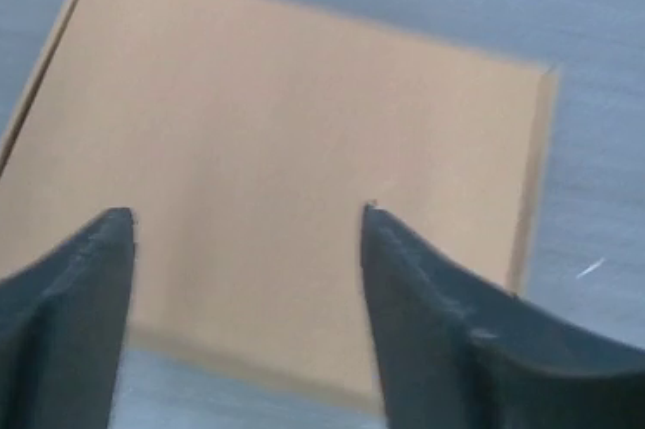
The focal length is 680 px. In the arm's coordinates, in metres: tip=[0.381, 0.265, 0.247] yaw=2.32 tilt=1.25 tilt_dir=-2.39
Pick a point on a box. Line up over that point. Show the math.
Box: pixel (239, 116)
Where the gripper would land: (246, 317)
Error right in the picture: about -0.004 m
Error up in the picture: about 0.098 m
Picture right, in the arm's axes = (cos(yaw), sin(yaw)) = (cos(2.32), sin(2.32)) = (-0.681, 0.732)
Picture up, in the arm's axes = (-sin(yaw), cos(yaw)) = (-0.732, -0.681)
Move = error right * picture right + error up * picture up = -0.004 * (-0.681, 0.732) + 0.098 * (-0.732, -0.681) = (-0.069, -0.070) m
New position = tip + move = (0.381, 0.265) + (-0.069, -0.070) = (0.312, 0.195) m
Length of the move = sqrt((-0.069)^2 + (-0.070)^2) = 0.098 m
Lined up to begin with (within 0.02 m)? 0.098 >= 0.02, so no
